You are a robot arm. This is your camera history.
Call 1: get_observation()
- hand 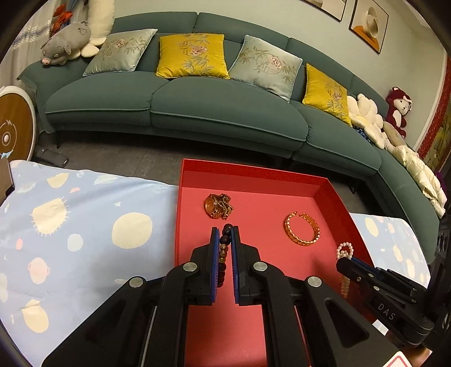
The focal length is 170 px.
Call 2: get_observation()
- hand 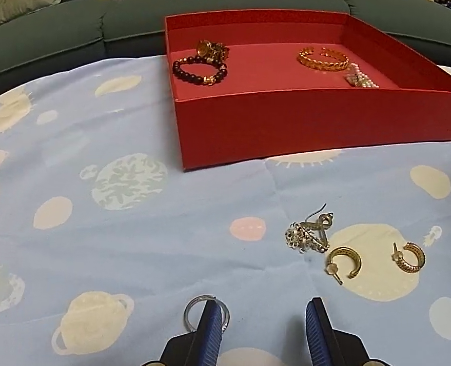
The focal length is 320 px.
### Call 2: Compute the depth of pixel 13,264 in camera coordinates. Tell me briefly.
Somewhere near 155 millimetres.

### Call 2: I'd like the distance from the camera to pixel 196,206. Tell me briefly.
180 millimetres from the camera.

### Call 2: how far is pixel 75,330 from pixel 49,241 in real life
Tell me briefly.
62 millimetres

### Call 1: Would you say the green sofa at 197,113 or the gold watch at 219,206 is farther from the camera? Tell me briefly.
The green sofa.

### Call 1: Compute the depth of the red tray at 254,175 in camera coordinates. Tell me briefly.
242 millimetres, roughly.

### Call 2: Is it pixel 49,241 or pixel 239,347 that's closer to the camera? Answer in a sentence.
Pixel 239,347 is closest.

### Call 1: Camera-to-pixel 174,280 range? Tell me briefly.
Estimated at 68 millimetres.

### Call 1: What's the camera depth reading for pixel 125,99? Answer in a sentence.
It's 562 millimetres away.

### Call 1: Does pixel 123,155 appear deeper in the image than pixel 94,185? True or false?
true

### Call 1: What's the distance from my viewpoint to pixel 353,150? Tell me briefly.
Roughly 768 millimetres.

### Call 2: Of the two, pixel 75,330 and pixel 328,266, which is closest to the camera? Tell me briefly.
Pixel 75,330, I think.

